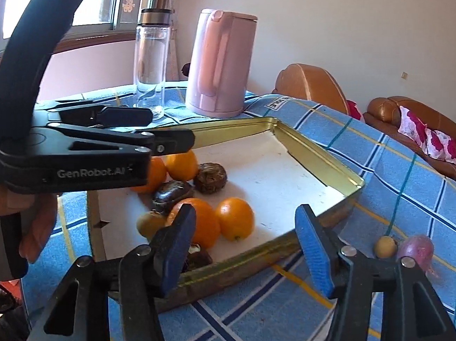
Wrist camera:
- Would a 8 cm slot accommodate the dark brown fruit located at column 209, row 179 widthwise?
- Yes.
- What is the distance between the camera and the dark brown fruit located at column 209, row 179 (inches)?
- 9.2 in.
